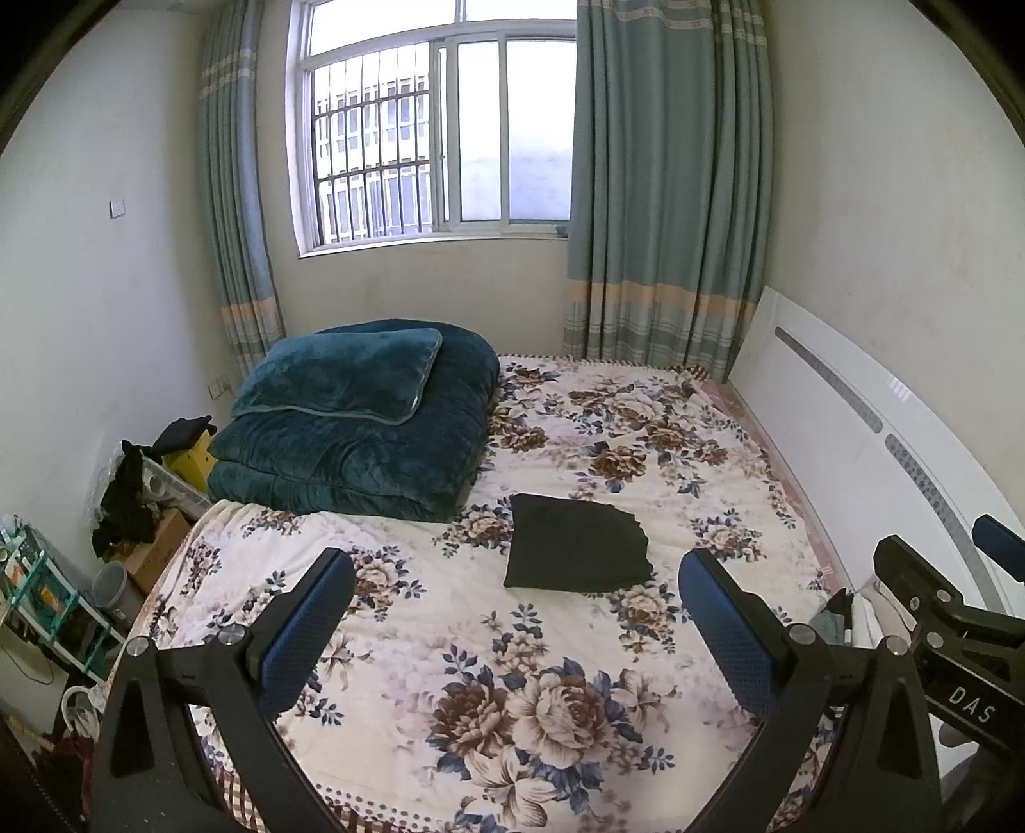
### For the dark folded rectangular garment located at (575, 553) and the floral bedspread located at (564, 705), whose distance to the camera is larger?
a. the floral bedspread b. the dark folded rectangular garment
b

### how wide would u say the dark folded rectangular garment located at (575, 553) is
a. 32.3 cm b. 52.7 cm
a

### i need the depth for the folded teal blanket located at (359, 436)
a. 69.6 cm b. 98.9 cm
b

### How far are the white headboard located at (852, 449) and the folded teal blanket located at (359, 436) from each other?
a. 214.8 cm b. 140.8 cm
b

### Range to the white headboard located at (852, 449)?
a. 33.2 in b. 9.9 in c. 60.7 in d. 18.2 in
a

